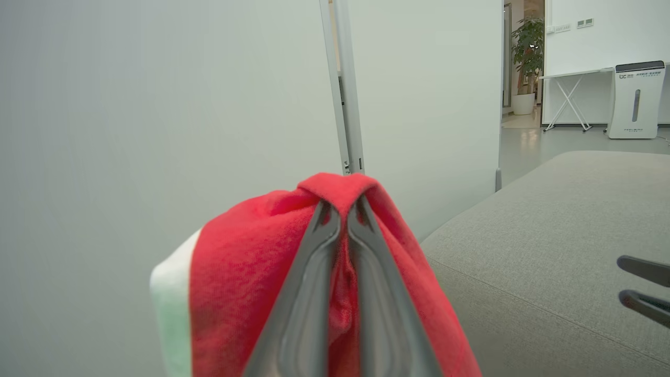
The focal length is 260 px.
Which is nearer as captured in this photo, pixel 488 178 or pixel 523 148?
pixel 488 178

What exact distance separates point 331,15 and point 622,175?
2.894 ft

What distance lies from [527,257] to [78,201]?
2.487 feet

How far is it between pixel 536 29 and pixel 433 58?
13.592 ft

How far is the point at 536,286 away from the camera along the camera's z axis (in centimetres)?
38.6

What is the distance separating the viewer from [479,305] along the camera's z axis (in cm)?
42.0

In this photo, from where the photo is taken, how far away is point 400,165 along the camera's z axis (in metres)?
0.839

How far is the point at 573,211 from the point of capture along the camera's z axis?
1.754 feet

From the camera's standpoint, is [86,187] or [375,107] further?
[375,107]

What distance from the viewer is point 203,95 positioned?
0.487m

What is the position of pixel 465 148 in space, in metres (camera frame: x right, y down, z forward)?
(0.531, -0.135, 1.050)

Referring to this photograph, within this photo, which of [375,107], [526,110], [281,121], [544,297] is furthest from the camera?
[526,110]

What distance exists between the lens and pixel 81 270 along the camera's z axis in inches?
16.26

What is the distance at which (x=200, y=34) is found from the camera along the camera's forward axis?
46.6 centimetres

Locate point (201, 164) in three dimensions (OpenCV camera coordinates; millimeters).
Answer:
(-263, -33, 504)

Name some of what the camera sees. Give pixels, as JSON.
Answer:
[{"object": "garment", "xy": [235, 272]}]

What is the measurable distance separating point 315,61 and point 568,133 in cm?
335.3

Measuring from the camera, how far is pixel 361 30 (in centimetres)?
66.1
